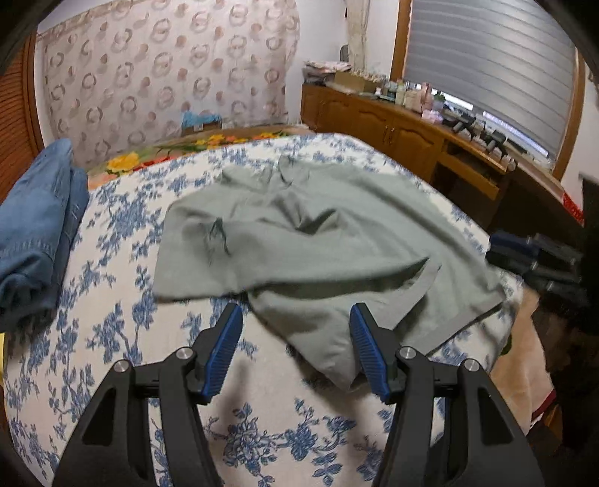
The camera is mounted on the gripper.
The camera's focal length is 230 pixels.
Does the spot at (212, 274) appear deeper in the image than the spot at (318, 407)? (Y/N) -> Y
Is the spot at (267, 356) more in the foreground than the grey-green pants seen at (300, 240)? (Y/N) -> Y
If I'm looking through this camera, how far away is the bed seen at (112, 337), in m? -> 0.128 m
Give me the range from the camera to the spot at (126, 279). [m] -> 0.167 m
